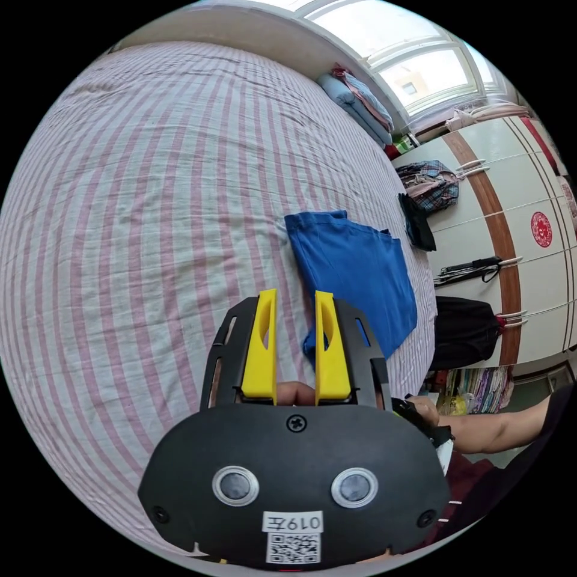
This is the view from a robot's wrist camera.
distance from the surface at column 415, row 198 to the surface at column 315, row 161 is roughly 1614 mm
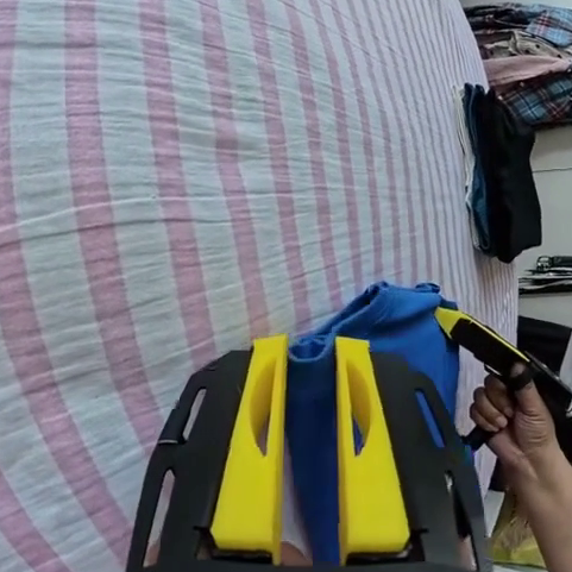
distance from the surface at column 198, row 247 to the surface at column 466, row 249 is roughly 495 mm
